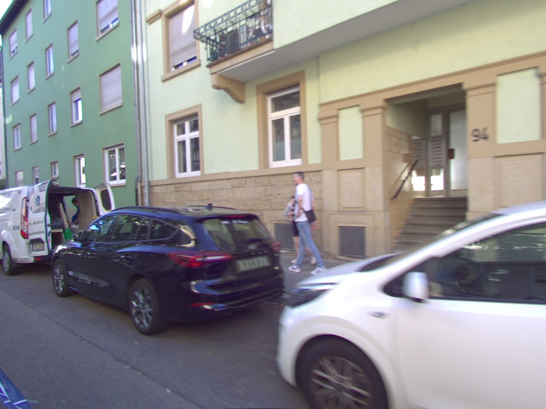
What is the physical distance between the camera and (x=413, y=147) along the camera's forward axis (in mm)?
9083

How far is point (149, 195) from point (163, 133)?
83.9 inches

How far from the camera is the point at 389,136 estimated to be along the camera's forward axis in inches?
263

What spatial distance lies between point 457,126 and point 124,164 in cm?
1112

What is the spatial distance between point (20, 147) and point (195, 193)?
1828cm

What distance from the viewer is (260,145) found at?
841 centimetres

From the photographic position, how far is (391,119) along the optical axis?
6914 mm

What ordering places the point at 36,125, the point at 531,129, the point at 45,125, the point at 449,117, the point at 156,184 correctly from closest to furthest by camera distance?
1. the point at 531,129
2. the point at 449,117
3. the point at 156,184
4. the point at 45,125
5. the point at 36,125

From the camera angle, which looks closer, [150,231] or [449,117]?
[150,231]

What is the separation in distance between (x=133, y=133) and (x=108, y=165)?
278cm

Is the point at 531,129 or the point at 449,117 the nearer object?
the point at 531,129

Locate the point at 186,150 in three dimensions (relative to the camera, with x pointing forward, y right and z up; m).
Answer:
(11.33, -2.89, 1.75)

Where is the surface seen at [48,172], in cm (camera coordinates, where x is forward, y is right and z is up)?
(1807, -1216, 168)

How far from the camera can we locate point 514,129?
17.0 feet

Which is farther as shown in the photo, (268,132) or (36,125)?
(36,125)

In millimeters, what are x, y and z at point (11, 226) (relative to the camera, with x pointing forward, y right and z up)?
(7231, -5683, -458)

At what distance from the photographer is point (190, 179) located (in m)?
10.1

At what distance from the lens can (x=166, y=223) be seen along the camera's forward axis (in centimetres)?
378

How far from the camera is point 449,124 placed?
28.2 feet

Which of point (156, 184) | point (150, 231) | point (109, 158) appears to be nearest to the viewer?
point (150, 231)

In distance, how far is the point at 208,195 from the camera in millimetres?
9650

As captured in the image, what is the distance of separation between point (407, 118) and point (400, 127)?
0.60m

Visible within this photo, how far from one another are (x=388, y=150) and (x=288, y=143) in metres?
2.44
